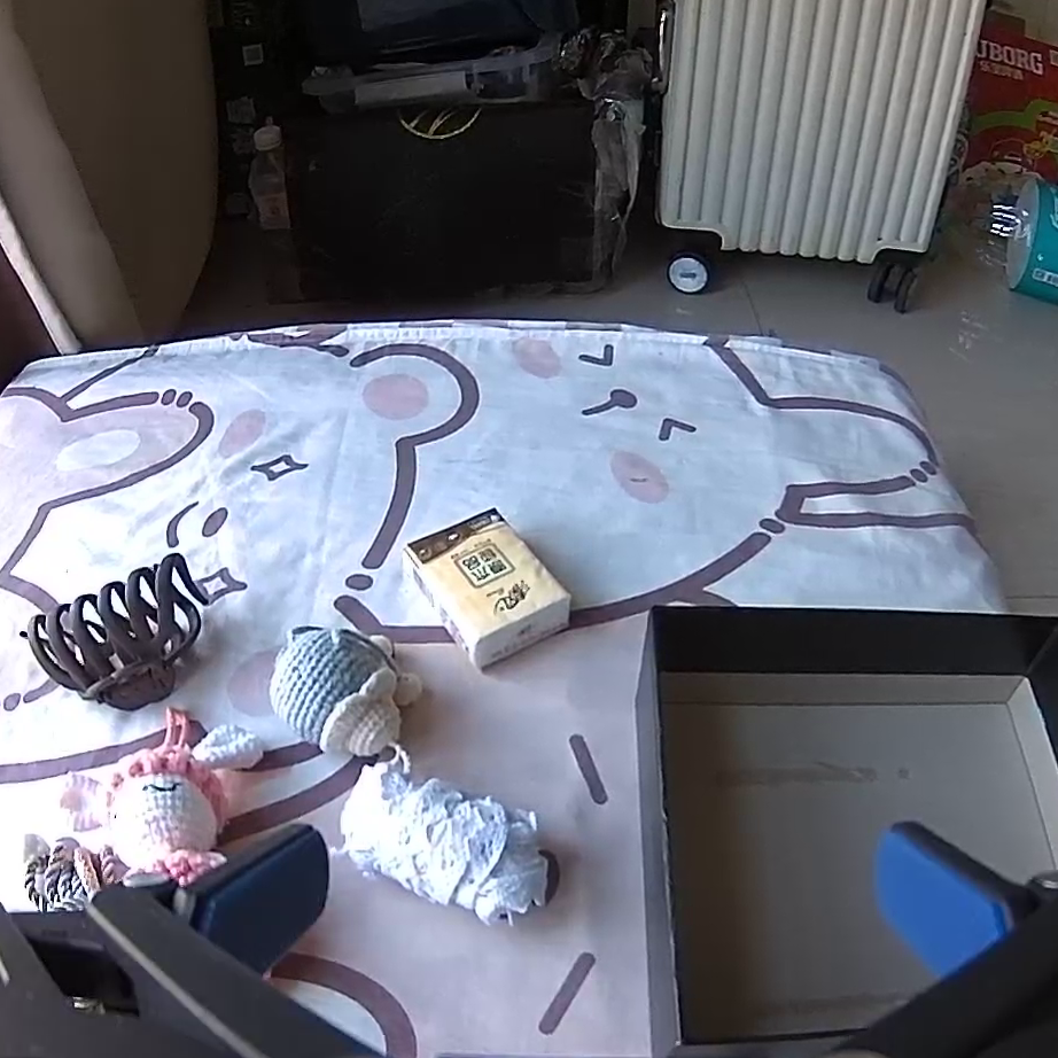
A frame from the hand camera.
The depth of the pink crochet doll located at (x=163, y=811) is 30.0 centimetres.
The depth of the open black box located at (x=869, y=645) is 37.4 centimetres.
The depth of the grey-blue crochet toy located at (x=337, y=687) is 34.7 centimetres.
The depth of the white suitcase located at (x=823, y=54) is 77.4 centimetres.
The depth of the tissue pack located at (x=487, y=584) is 41.2 centimetres.
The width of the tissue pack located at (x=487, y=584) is 5.8 centimetres.
